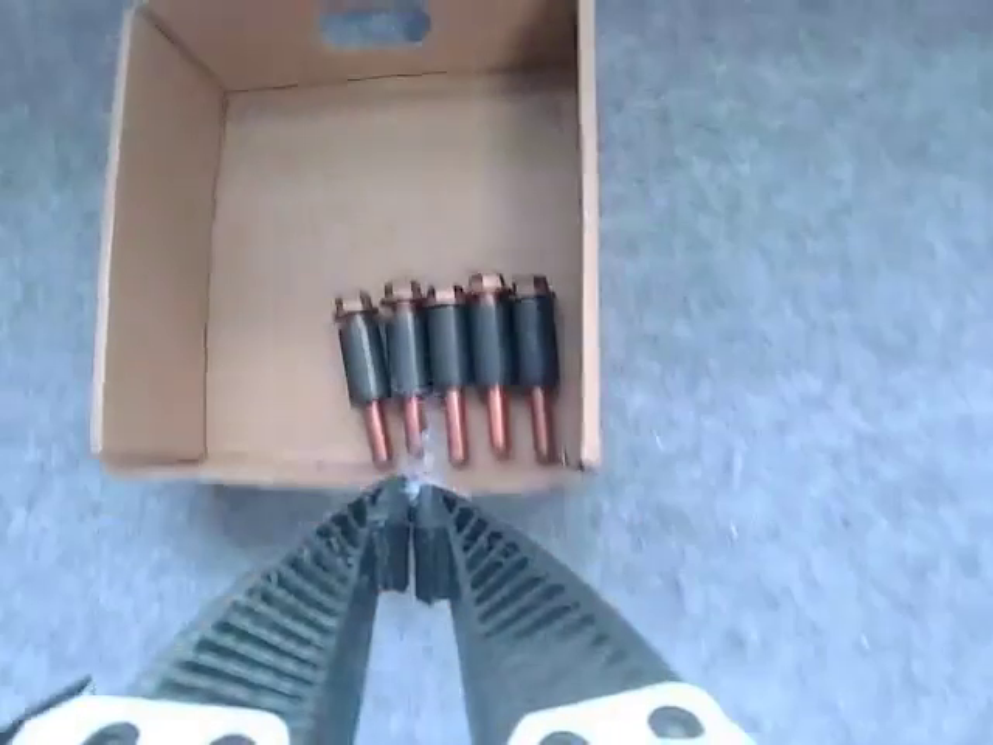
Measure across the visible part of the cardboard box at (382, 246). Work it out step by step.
Actual size ≈ 18.3 cm
Endpoints: (104, 246), (596, 246)
Size in the image = 596 − 104 = 492 px
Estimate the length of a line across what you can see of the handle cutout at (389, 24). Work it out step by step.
Actual size ≈ 4.7 cm
Endpoints: (318, 24), (429, 24)
Size in the image = 429 − 318 = 111 px
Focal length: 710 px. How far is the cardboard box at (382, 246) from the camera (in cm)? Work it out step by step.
Depth = focal length × actual size / size in the image = 710 × 18.3 / 492 = 26.4 cm
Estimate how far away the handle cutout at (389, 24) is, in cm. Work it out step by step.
Depth = focal length × actual size / size in the image = 710 × 4.7 / 111 = 30.1 cm
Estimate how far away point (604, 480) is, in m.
0.294
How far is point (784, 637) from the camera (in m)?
0.272
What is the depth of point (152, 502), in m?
0.338
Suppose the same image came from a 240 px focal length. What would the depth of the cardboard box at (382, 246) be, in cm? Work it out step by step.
Depth = focal length × actual size / size in the image = 240 × 18.3 / 492 = 8.9 cm
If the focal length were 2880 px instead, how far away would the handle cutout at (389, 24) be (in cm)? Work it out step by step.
Depth = focal length × actual size / size in the image = 2880 × 4.7 / 111 = 121.9 cm
